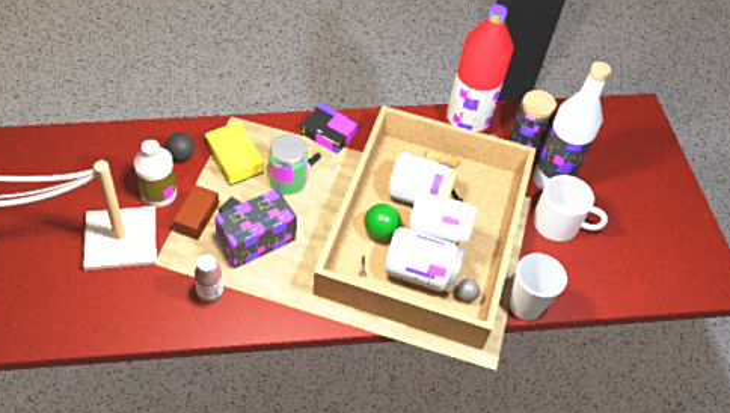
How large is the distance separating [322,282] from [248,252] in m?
0.144

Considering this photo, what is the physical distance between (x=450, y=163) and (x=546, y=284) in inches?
12.24

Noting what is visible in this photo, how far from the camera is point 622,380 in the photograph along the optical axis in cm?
242.2

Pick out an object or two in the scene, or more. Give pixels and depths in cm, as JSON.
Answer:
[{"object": "jar", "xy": [533, 119], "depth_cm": 154.3}, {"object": "block", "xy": [196, 211], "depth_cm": 145.8}]

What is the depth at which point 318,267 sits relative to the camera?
1.371 meters

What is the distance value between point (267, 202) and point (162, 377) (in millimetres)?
1062

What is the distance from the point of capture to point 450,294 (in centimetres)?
144.8

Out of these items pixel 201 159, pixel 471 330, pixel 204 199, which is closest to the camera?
pixel 471 330

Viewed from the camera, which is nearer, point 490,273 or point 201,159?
point 490,273

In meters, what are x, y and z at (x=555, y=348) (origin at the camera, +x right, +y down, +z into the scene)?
(0.554, 0.415, 2.460)

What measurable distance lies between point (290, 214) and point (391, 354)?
3.535 ft

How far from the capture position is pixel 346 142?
162.2 centimetres

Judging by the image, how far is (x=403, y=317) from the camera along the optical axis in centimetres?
139.0

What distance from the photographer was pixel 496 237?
1.527 metres

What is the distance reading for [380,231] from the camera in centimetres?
145.6

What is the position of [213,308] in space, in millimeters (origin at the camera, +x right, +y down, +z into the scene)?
(-258, 174, 1393)

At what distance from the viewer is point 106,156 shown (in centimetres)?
156.1
